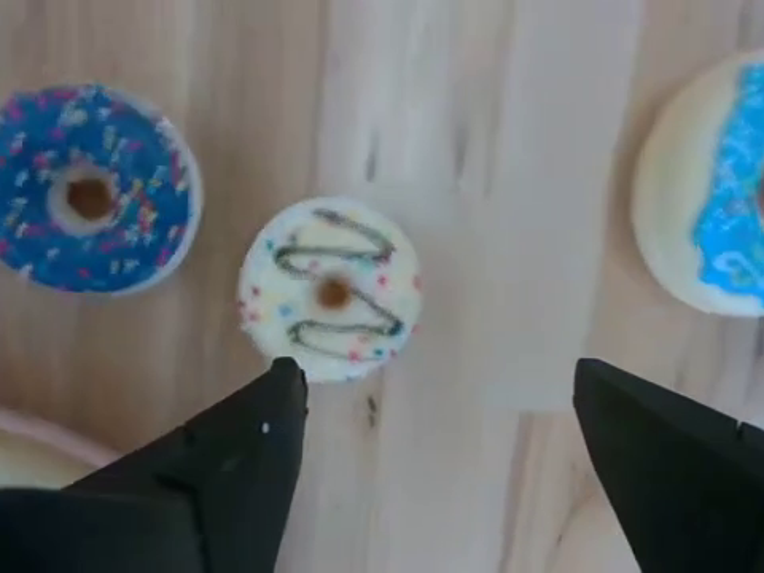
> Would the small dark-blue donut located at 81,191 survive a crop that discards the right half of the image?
Yes
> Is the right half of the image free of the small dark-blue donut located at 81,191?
Yes
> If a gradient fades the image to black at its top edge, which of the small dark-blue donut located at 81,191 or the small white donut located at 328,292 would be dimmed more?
The small dark-blue donut
